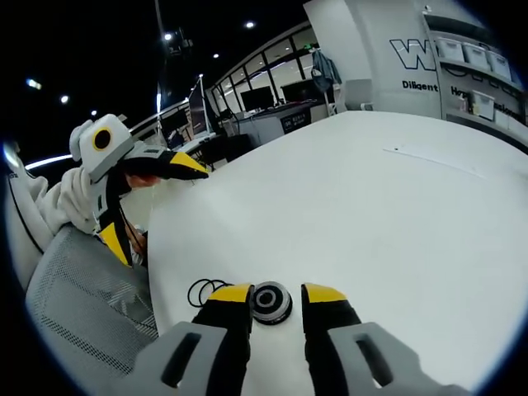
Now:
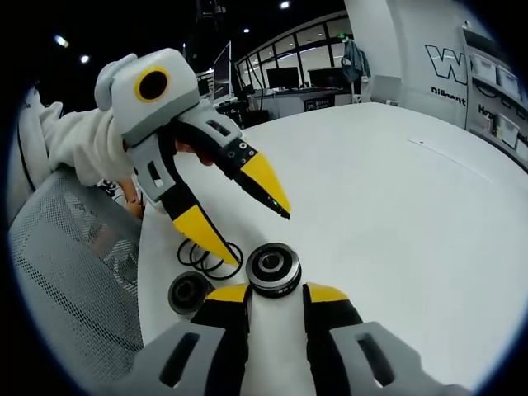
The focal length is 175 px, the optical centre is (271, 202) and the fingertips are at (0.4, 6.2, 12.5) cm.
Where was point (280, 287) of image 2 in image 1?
[276, 317]
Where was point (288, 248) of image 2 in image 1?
[279, 285]
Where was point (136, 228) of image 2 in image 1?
[144, 275]
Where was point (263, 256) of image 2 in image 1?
[259, 294]
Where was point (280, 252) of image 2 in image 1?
[272, 289]
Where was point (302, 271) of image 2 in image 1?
[292, 297]
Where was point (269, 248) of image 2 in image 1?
[263, 287]
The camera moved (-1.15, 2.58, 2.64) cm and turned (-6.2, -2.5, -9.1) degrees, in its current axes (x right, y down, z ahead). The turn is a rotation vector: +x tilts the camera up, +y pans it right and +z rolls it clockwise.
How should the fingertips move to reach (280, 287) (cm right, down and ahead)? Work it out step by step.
Same point in image 1: (276, 317)
Lens distortion: too large to triangulate
Estimated depth ≈ 11.4 cm
Right of the camera ≈ 0.6 cm
Down from the camera ≈ 6.0 cm
From the fingertips = (right, down, depth) − fingertips = (0.6, 6.0, 11.4) − (0.4, 6.2, 12.5) = (0.2, -0.2, -1.1) cm
Between the fingers? yes
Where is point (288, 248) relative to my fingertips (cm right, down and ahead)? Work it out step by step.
Same point in image 1: (279, 285)
Lens distortion: too large to triangulate
Estimated depth ≈ 13.5 cm
Right of the camera = (x − centre x) × depth ÷ focal length = (288 − 271) × 13.5 ÷ 175 = 1.3 cm
Down from the camera = (y − centre y) × depth ÷ focal length = (248 − 202) × 13.5 ÷ 175 = 3.5 cm
From the fingertips = (right, down, depth) − fingertips = (1.3, 3.5, 13.5) − (0.4, 6.2, 12.5) = (0.9, -2.7, 1.0) cm
Between the fingers? no
